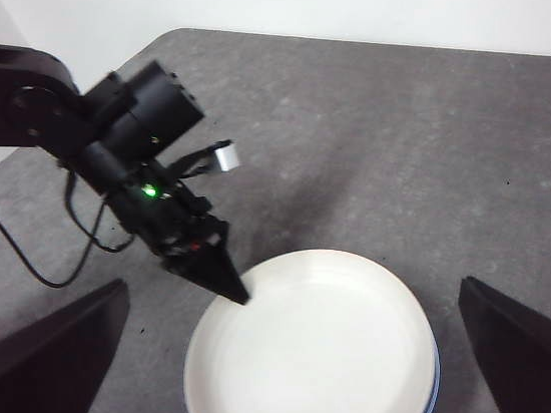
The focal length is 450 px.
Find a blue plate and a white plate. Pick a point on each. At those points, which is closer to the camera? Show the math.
Blue plate: at (436, 382), depth: about 34.1 cm
White plate: at (311, 345), depth: about 41.0 cm
Depths: 34.1 < 41.0
Closer: blue plate
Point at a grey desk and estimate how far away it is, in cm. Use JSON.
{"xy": [416, 144], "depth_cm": 62.0}
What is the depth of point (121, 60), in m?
1.223
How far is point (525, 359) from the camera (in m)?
0.092
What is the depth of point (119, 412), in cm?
44.4
